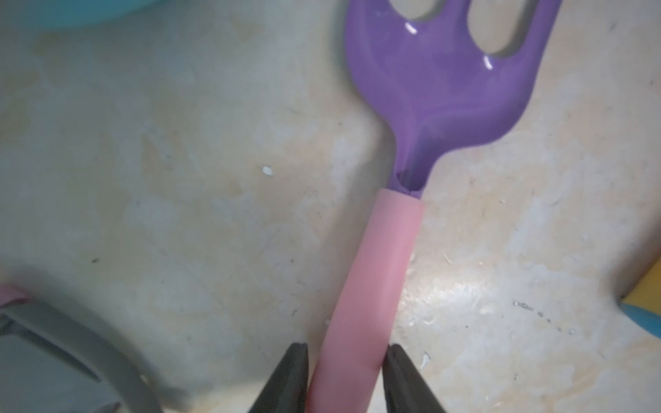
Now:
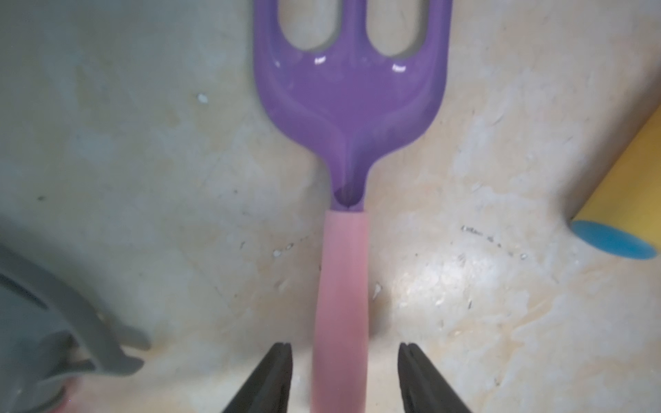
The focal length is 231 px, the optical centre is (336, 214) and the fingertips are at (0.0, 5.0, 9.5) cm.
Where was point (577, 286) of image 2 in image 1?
[622, 361]
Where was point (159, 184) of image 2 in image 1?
[215, 250]
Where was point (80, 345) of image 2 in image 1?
[122, 406]
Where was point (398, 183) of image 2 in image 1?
[454, 258]
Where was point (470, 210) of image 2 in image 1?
[522, 286]
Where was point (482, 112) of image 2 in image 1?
[541, 194]
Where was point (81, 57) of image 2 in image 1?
[149, 127]
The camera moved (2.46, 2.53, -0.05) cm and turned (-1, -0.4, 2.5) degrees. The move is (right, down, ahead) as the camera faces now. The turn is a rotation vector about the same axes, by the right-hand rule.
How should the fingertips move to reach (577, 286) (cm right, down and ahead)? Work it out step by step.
Match in image 1: (622, 361)
Lens distortion: small
Without the rotation = (622, 361) rotated by (1, 0.4, -2.5) degrees = (629, 344)
Parallax in y = 344 − 286 = 58 px
Pixels from centre = 344 − 214 = 130 px
Depth = (focal length × move down − pixels from centre × move ahead) ÷ parallax = (231 × 2.53 − 130 × (-0.05)) ÷ 58 = (584.43 − (-6.5)) ÷ 58 = 590.93 ÷ 58 = 10.2 cm
Right of the camera ≈ 10.7 cm
Down from the camera ≈ 2.9 cm
From the fingertips = (right, down, depth) − fingertips = (10.7, 2.9, 10.2) − (0.0, 5.0, 9.5) = (10.7, -2.1, 0.7) cm
Between the fingers? no
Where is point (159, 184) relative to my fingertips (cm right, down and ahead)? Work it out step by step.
Match in image 1: (215, 250)
Lens distortion: small
Without the rotation = (215, 250) rotated by (1, 0.4, -2.5) degrees = (219, 251)
Parallax in y = 251 − 184 = 67 px
Pixels from centre = 251 − 214 = 37 px
Depth = (focal length × move down − pixels from centre × move ahead) ÷ parallax = (231 × 2.53 − 37 × (-0.05)) ÷ 67 = (584.43 − (-1.85)) ÷ 67 = 586.28 ÷ 67 = 8.8 cm
Right of the camera = (x − centre x) × depth ÷ focal length = (159 − 336) × 8.8 ÷ 231 = -6.7 cm
Down from the camera = (y − centre y) × depth ÷ focal length = (184 − 214) × 8.8 ÷ 231 = -1.1 cm
From the fingertips = (right, down, depth) − fingertips = (-6.7, -1.1, 8.8) − (0.0, 5.0, 9.5) = (-6.7, -6.1, -0.7) cm
Between the fingers? no
